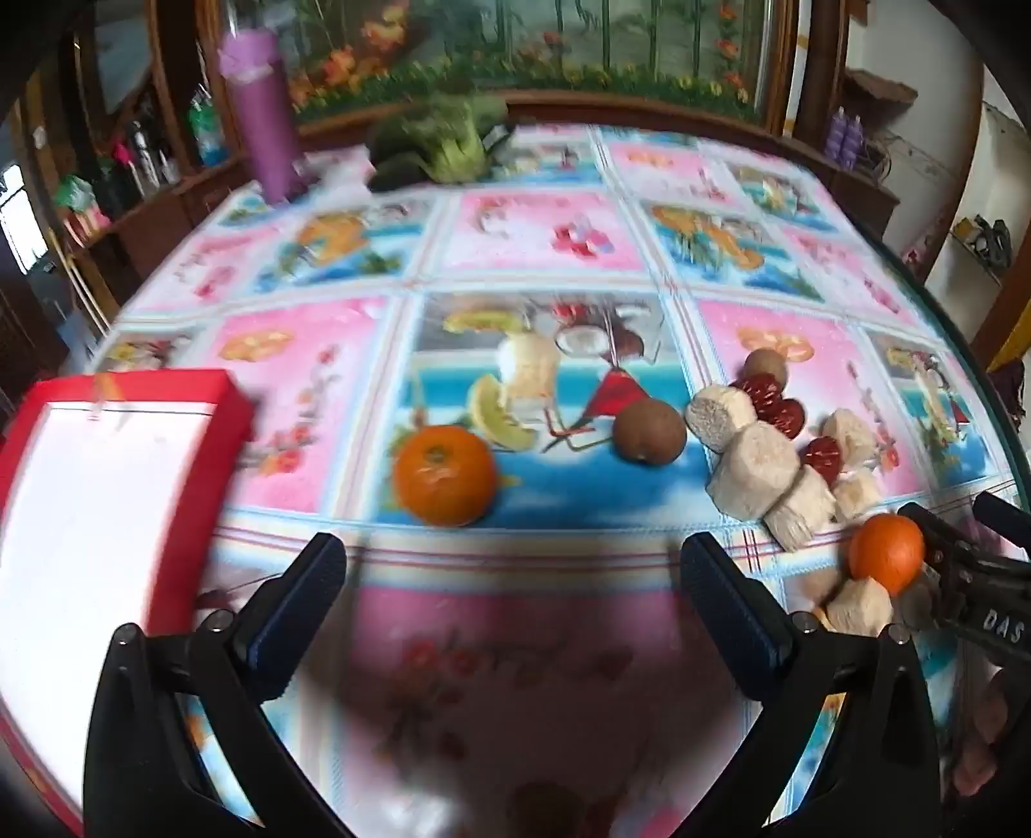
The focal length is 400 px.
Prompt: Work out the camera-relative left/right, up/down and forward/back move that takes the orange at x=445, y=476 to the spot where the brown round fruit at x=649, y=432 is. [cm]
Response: Right: 6.2 centimeters, up: 1.2 centimeters and forward: 1.4 centimeters

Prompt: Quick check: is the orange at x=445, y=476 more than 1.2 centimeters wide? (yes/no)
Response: Yes

